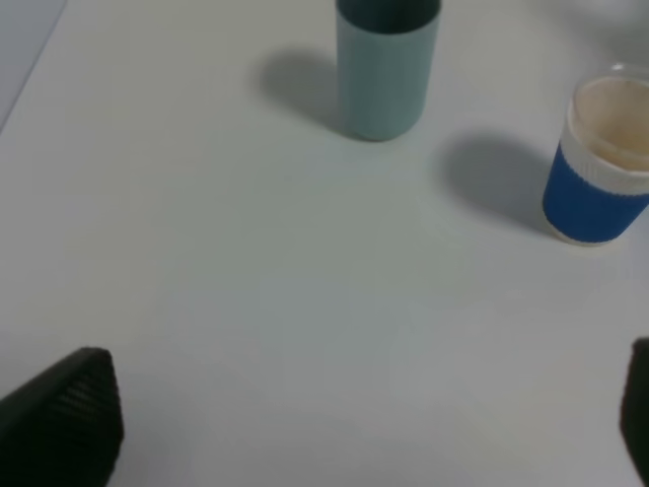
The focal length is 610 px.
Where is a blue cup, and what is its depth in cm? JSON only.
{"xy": [386, 36], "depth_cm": 35.6}
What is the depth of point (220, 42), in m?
0.503
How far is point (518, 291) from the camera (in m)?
0.376
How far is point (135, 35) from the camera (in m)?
0.509
